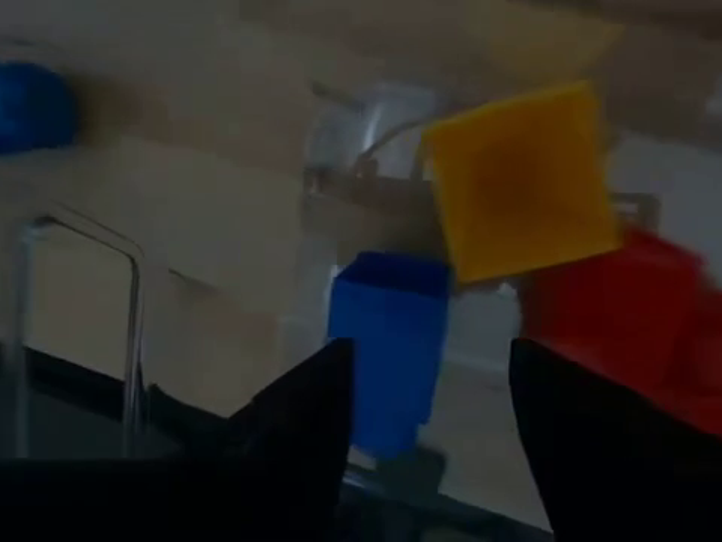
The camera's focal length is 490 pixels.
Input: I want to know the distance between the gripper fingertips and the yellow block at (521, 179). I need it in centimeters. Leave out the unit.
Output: 4.2
